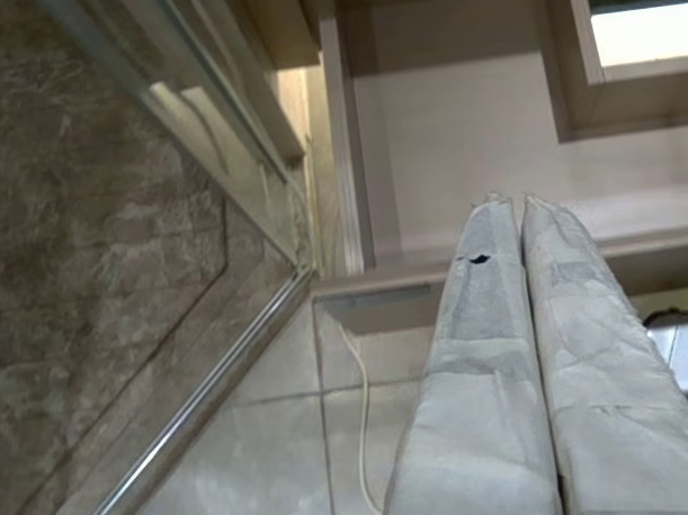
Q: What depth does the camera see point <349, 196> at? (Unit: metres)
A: 0.718 m
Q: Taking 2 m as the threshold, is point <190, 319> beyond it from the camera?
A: no
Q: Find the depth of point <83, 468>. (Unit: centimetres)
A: 105.9 cm
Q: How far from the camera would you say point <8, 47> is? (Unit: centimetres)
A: 124.3 cm
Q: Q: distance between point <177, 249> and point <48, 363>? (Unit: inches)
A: 9.3 in
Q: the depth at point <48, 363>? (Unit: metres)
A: 1.102 m
